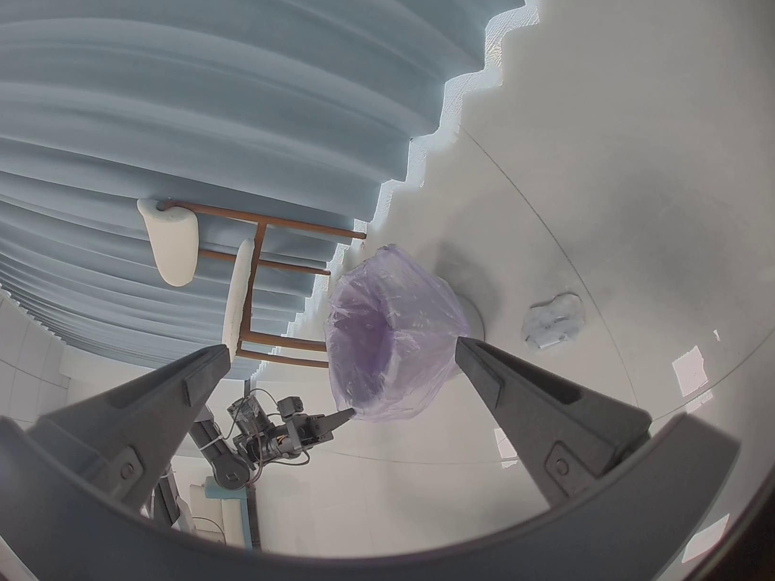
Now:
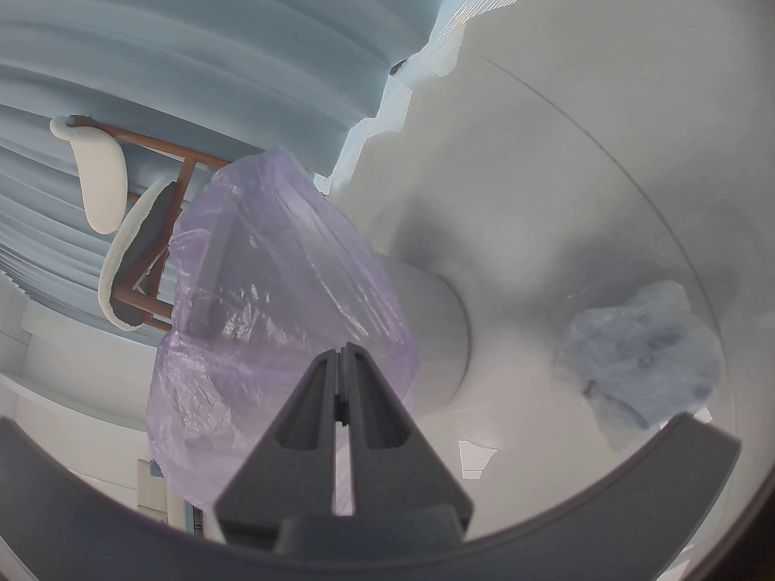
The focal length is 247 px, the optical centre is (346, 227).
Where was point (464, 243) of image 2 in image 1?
[475, 275]
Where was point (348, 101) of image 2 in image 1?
[381, 168]
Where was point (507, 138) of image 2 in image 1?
[495, 215]
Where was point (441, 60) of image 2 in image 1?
[450, 141]
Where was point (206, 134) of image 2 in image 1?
[270, 200]
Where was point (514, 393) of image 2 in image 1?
[507, 349]
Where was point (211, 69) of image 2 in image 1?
[272, 151]
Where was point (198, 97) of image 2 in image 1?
[266, 175]
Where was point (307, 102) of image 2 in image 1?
[348, 169]
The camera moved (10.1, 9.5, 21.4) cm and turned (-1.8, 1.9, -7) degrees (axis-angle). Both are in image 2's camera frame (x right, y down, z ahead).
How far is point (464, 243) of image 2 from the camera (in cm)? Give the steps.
Match in image 1: (475, 275)
Lens distortion: too large to triangulate
Estimated depth: about 25.2 cm
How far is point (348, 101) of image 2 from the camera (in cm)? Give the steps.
Match in image 1: (381, 168)
Lens distortion: too large to triangulate
Estimated depth: about 48.4 cm
